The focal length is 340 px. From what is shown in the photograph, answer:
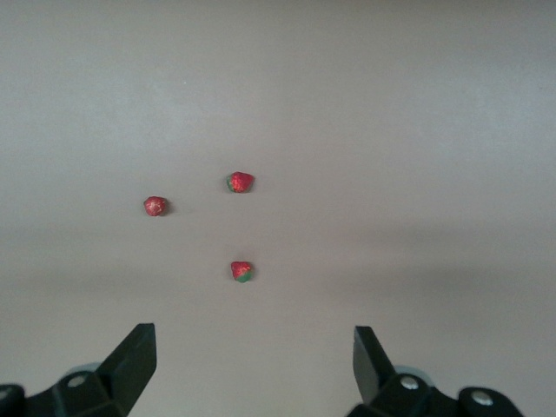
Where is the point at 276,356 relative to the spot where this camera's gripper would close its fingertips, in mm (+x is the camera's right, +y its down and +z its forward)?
(5, 197, 423)

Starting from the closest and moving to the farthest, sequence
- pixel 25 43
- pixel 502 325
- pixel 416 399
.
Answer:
1. pixel 416 399
2. pixel 25 43
3. pixel 502 325

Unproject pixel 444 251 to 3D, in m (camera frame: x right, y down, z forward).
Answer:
(0.267, 0.068, 0.545)

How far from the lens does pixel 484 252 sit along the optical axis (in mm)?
543

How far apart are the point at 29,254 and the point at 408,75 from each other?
2.238 feet

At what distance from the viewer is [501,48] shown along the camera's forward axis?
490 mm

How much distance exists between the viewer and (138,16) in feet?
1.629

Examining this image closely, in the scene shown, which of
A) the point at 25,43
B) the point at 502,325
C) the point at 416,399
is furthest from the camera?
the point at 502,325

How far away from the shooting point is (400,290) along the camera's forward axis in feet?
1.834

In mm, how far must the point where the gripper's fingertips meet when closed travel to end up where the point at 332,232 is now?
394

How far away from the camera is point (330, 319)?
57.2 centimetres

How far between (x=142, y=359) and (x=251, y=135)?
0.426 metres

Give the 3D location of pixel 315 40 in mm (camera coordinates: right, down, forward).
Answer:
(53, -251, 495)

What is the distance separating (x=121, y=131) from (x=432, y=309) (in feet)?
1.922

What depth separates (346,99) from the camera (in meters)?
0.509

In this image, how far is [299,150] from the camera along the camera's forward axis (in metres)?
0.524

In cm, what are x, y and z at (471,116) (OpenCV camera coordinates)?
(29.1, -14.2, 50.7)

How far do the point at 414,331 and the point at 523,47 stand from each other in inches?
18.55

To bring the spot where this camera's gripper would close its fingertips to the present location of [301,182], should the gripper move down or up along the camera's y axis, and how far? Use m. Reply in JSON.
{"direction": "up", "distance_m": 0.104}

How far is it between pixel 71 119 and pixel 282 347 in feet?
1.674

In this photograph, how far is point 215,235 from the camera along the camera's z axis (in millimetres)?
553

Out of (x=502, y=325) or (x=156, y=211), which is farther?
(x=502, y=325)

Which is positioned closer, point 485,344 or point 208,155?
point 208,155

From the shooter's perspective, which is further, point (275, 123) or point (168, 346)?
point (168, 346)

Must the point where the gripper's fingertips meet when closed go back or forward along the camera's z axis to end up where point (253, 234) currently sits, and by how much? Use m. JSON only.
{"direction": "forward", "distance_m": 0.387}

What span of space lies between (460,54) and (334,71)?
187 mm

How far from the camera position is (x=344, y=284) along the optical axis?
1.839 feet
